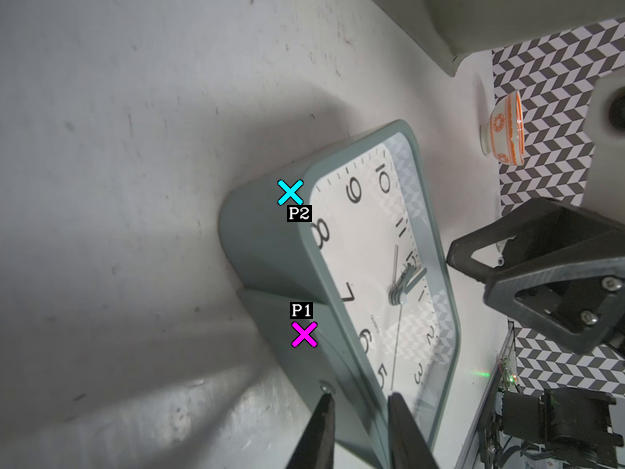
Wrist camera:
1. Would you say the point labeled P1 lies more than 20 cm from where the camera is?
no
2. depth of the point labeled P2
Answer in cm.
7.8
